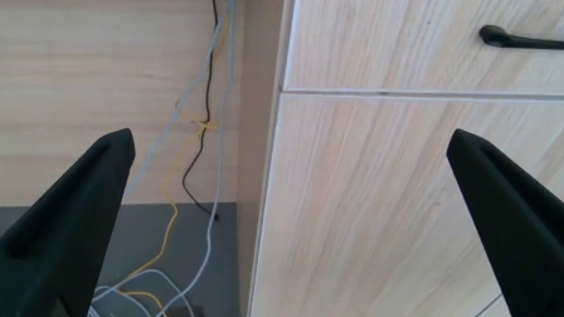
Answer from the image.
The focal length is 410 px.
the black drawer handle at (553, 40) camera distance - 346 mm
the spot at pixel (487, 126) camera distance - 419 mm
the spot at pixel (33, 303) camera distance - 72 mm
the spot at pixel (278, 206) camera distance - 494 mm
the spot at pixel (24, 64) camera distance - 882 mm
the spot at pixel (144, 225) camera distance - 1192 mm
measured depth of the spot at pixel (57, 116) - 988 mm
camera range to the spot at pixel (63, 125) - 1009 mm
